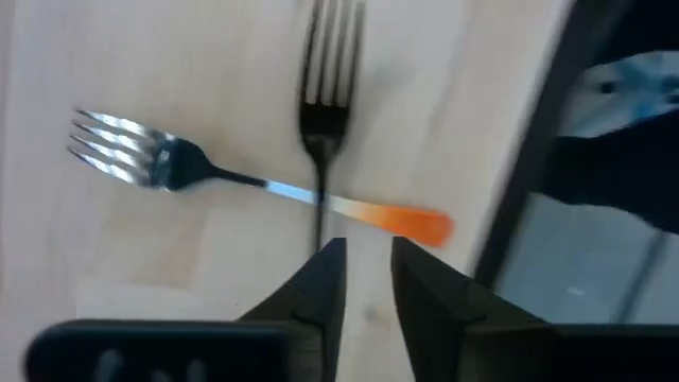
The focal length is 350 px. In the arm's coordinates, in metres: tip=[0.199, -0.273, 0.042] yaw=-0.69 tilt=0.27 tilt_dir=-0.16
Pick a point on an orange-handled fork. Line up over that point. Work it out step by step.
Orange-handled fork: at (266, 184)
Where the gripper would land: (337, 212)
Error right in the image ≈ -0.031 m
Error up in the image ≈ 0.014 m
Image right, in the arm's axes = (cos(yaw), sin(yaw)) = (cos(-0.69), sin(-0.69)) = (0.771, -0.637)
Image up, in the arm's axes = (-sin(yaw), cos(yaw)) = (0.637, 0.771)
Move = error right · image right + error up · image up = -0.031 · (0.771, -0.637) + 0.014 · (0.637, 0.771) = (-0.015, 0.031) m
Target = tip + move = (0.199, -0.273) + (-0.015, 0.031) = (0.184, -0.242) m
Length of the move = √((-0.015)² + 0.031²) = 0.034 m
Lined up before the move (within 0.02 m)? 0.034 ≥ 0.02, so no
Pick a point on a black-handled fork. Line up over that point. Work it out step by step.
Black-handled fork: at (321, 118)
Where the gripper would land: (337, 212)
Error right in the image ≈ -0.007 m
Error up in the image ≈ 0.042 m
Image right, in the arm's axes = (cos(yaw), sin(yaw)) = (cos(-0.69), sin(-0.69)) = (0.771, -0.637)
Image up, in the arm's axes = (-sin(yaw), cos(yaw)) = (0.637, 0.771)
Move = error right · image right + error up · image up = -0.007 · (0.771, -0.637) + 0.042 · (0.637, 0.771) = (0.021, 0.037) m
Target = tip + move = (0.199, -0.273) + (0.021, 0.037) = (0.220, -0.236) m
Length of the move = √(0.021² + 0.037²) = 0.043 m
Lined up before the move (within 0.02 m)? 0.043 ≥ 0.02, so no
